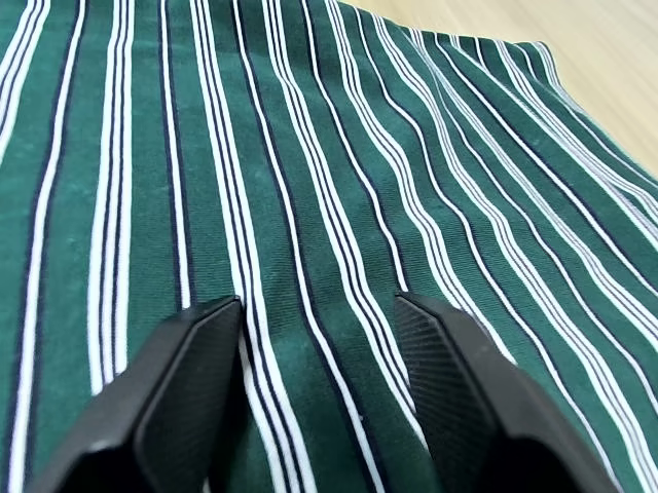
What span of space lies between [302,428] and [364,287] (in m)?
0.051

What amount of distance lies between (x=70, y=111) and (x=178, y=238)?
0.070 meters

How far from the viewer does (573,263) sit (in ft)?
0.460

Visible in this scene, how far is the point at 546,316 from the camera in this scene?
12.4cm

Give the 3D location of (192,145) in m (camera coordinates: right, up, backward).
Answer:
(-0.052, 0.047, -0.124)

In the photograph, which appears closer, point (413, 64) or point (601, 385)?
point (601, 385)

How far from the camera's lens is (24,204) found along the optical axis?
9.7 cm

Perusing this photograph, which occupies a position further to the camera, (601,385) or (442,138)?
(442,138)

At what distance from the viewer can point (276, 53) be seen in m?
0.167

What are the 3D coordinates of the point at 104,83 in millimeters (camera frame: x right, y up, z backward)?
(-91, 74, -128)

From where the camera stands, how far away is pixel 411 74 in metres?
0.186

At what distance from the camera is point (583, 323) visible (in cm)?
12.5

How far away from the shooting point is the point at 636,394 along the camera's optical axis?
110 mm

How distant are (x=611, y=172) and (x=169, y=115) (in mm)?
230

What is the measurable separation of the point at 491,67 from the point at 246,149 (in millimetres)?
190

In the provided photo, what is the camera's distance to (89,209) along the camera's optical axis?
0.102 meters

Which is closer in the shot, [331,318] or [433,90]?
[331,318]

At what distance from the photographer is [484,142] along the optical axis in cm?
17.7

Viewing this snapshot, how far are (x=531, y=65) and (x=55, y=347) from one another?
1.014 feet

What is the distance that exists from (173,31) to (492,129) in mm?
179

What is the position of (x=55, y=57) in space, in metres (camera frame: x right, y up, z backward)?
(-0.113, 0.087, -0.128)
